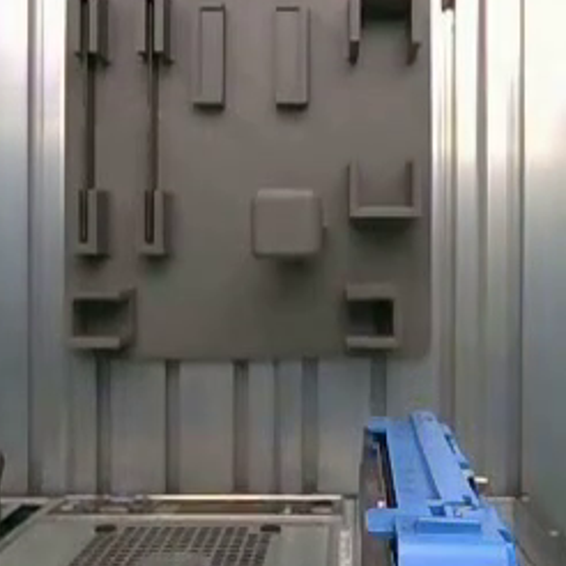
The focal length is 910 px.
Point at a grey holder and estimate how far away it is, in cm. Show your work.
Location: (247, 113)
Edge pixels: (67, 169), (431, 169)
Size in the image = 431 - 67 = 364 px
Physical size ~ 20.6 cm
Depth = focal length * physical size / size in the image = 910 * 20.6 / 364 = 51.5 cm
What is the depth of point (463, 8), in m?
0.532
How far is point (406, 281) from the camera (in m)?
0.525
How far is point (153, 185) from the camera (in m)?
0.513
